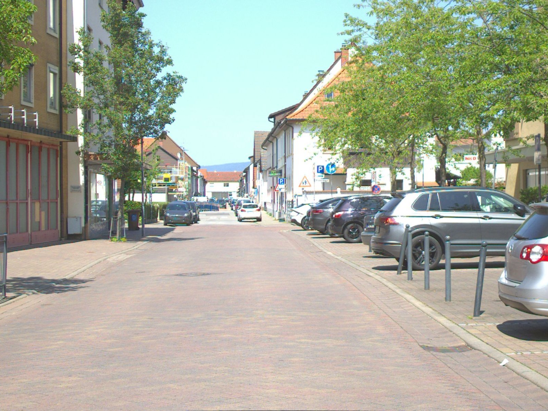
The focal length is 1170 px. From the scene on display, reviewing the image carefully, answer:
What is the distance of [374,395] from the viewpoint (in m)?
9.24

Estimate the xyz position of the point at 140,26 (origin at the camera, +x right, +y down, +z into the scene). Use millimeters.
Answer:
(-4943, -6596, 43521)

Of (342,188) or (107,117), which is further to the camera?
(342,188)

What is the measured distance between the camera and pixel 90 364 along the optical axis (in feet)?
36.1

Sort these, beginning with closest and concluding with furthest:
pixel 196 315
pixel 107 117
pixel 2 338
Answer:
pixel 2 338
pixel 196 315
pixel 107 117

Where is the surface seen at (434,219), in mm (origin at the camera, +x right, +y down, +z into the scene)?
(3165, 262, 23132)

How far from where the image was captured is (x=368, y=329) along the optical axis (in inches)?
553

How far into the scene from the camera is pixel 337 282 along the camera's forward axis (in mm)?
21271

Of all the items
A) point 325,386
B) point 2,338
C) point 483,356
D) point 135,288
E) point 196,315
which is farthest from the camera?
point 135,288

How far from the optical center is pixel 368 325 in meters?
14.4

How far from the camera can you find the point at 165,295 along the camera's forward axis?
760 inches

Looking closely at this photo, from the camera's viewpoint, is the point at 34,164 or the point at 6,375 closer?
the point at 6,375

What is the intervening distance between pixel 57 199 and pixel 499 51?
1792 cm

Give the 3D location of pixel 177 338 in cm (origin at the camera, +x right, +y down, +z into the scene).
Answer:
(-106, 145, 1294)

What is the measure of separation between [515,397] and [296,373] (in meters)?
1.97

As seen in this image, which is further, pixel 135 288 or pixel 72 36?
pixel 72 36

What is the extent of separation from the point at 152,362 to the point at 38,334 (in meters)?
3.32

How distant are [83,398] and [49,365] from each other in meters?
2.09

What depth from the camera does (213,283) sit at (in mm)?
21726

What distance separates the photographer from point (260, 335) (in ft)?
43.4

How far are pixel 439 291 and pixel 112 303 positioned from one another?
200 inches

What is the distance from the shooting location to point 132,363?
11.0 meters

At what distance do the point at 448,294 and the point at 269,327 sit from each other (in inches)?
180
